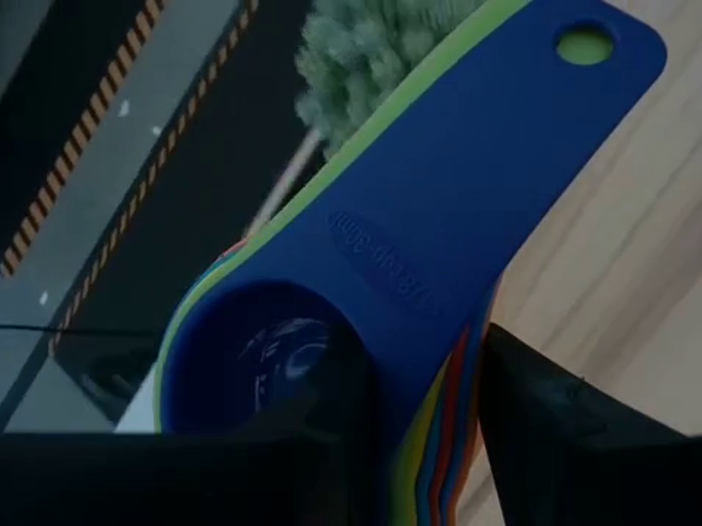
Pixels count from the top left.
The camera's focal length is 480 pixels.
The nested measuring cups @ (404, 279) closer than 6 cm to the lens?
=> no
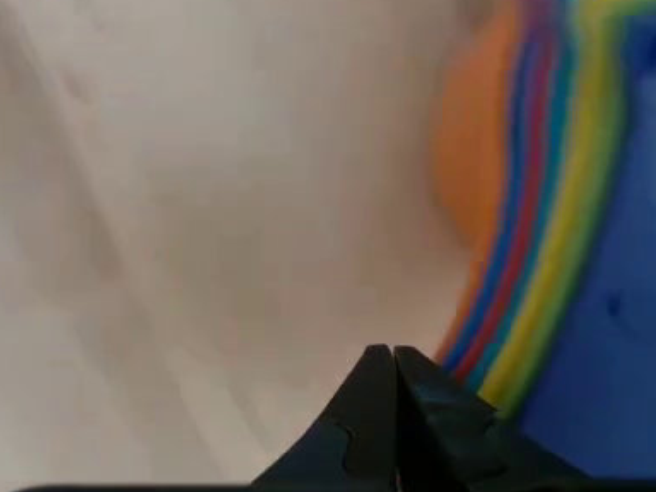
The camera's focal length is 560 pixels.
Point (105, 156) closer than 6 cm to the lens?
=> no
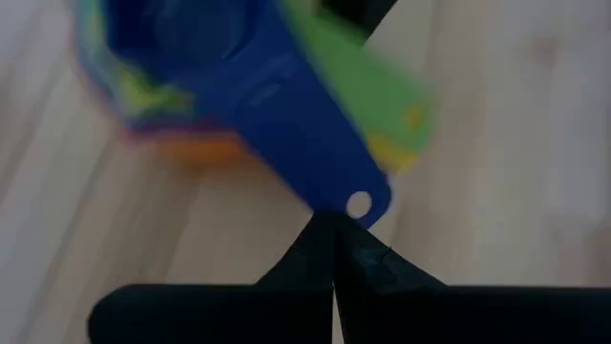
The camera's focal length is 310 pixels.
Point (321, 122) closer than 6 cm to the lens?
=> no
